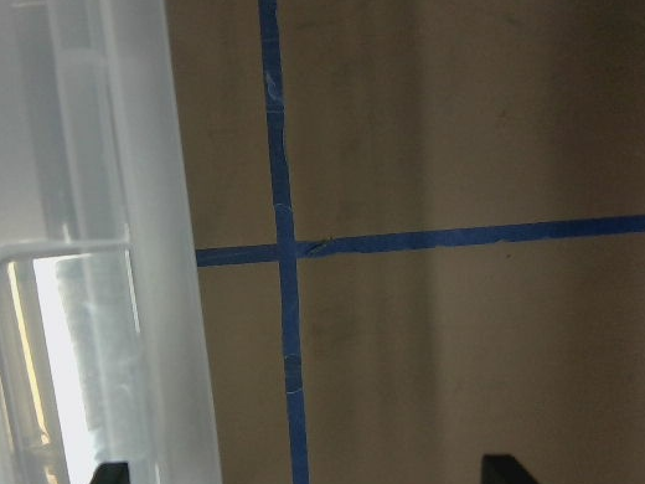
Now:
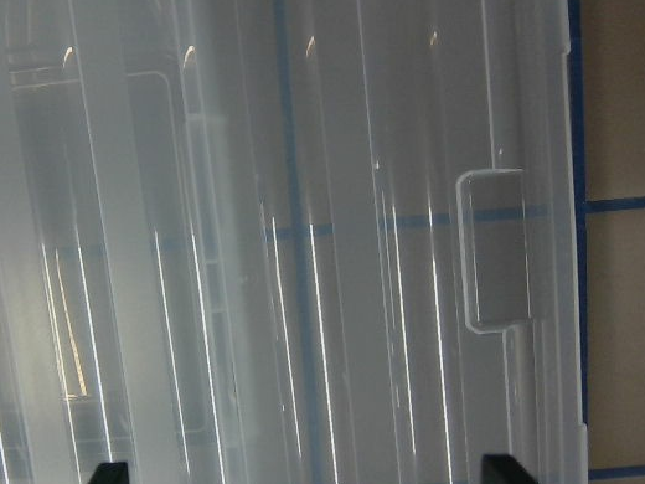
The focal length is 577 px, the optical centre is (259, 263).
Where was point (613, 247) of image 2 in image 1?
out of view
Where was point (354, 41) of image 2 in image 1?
out of view
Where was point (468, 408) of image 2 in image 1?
out of view
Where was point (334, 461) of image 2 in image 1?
out of view
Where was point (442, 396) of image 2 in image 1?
hidden
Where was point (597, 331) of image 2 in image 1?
out of view
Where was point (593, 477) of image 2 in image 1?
out of view
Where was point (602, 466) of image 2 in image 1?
out of view
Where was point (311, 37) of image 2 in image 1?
out of view
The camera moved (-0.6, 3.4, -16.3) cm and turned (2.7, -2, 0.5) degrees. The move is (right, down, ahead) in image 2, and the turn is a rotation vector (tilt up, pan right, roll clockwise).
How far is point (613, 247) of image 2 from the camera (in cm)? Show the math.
In image 1: out of view, so can't triangulate
Depth ≈ 48.9 cm
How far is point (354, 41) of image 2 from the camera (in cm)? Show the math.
In image 1: out of view, so can't triangulate
Depth ≈ 47.0 cm
